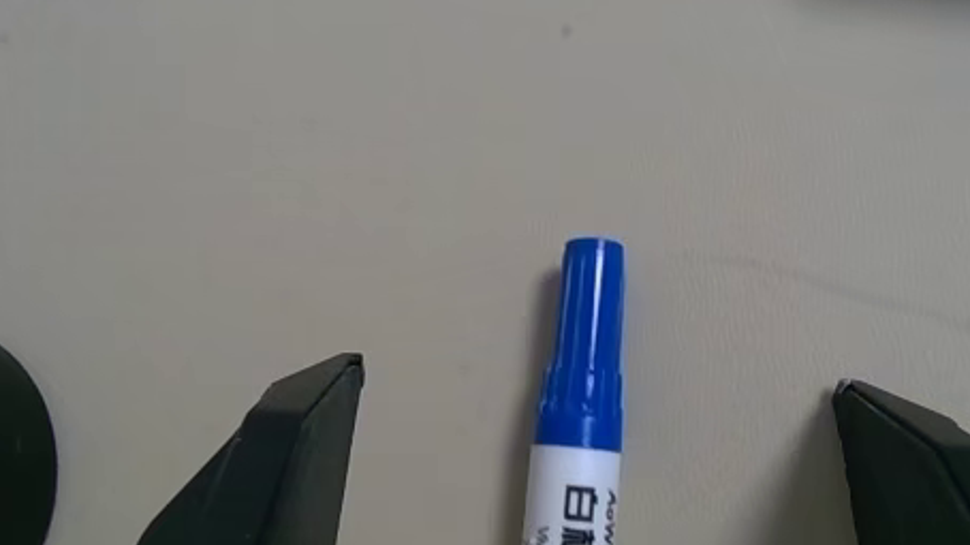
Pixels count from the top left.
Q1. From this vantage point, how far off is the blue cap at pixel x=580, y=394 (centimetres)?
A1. 12.9cm

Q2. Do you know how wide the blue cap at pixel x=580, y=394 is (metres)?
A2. 0.010m

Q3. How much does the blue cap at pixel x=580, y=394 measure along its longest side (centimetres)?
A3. 3.3cm

